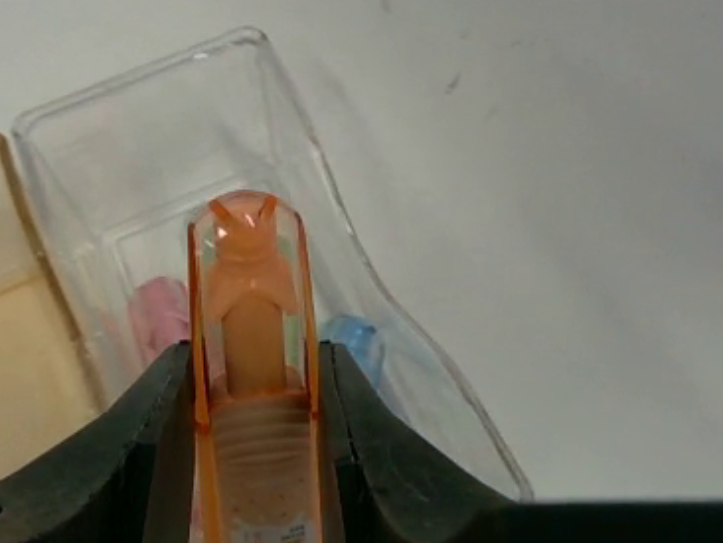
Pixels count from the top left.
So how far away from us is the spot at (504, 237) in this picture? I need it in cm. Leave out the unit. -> 27.1
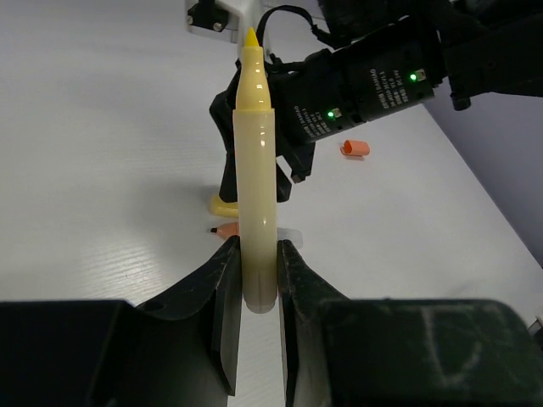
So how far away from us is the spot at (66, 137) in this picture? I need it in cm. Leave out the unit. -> 31.7
